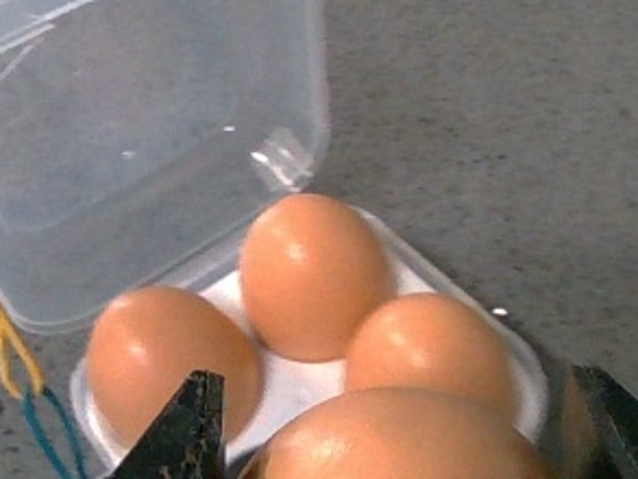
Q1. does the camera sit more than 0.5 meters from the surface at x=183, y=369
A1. No

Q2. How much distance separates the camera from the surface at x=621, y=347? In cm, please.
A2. Its depth is about 26.0 centimeters.

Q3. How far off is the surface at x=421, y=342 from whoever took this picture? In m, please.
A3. It's 0.197 meters away.

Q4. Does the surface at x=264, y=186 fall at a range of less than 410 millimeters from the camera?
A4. Yes

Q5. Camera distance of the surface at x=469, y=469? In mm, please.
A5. 87 millimeters from the camera.

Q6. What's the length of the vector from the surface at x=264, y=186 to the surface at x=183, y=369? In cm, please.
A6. About 7.5 centimeters.

